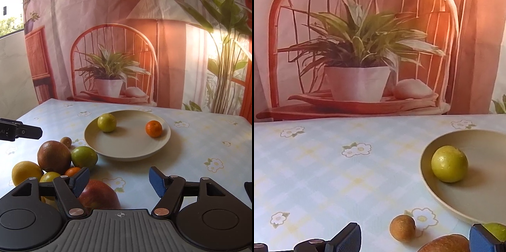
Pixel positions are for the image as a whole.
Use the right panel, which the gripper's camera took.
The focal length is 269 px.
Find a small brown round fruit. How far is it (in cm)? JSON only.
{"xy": [402, 227], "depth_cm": 25.9}
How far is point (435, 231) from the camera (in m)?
0.28
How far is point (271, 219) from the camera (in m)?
0.28
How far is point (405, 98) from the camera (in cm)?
58.8
